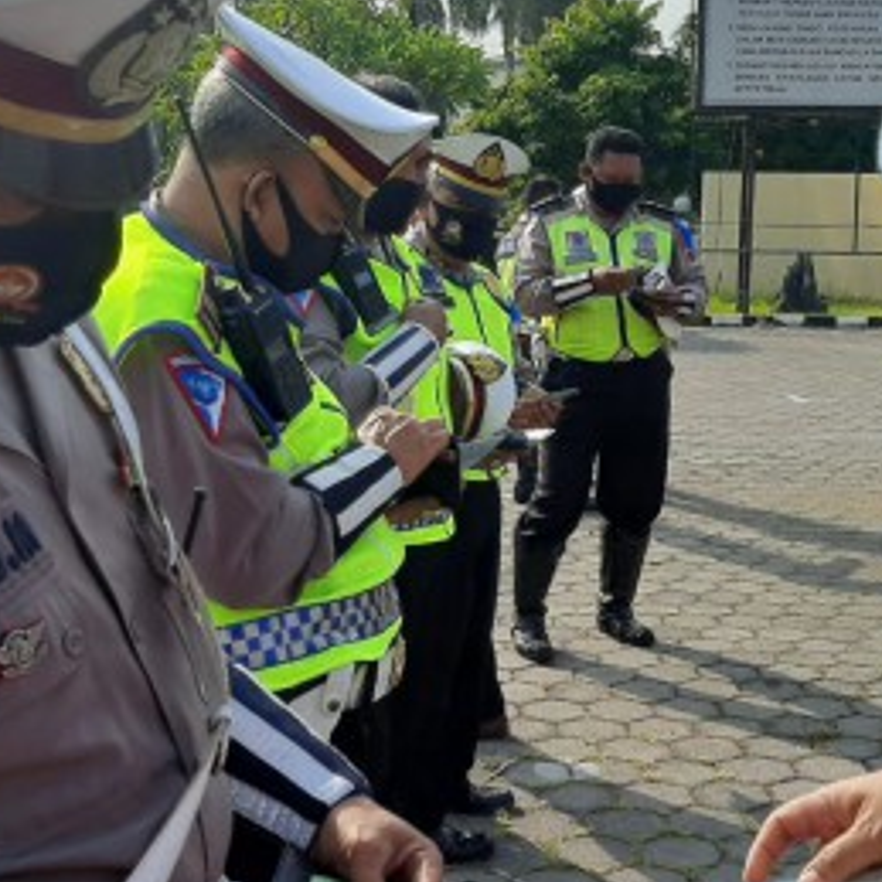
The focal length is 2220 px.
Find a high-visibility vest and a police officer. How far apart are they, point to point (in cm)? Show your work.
High-visibility vest: pixel (301, 444), depth ≈ 218.8 cm
Police officer: pixel (253, 372), depth ≈ 212.0 cm
Gap across the image ≈ 7.7 cm
Depth gap = 218.8 - 212.0 = 6.8 cm
Distance = √(gap across the image² + depth gap²) = √(7.7² + 6.8²) = 10.3 cm
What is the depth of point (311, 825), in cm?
166.7
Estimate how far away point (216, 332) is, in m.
2.076
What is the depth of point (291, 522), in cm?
204.3
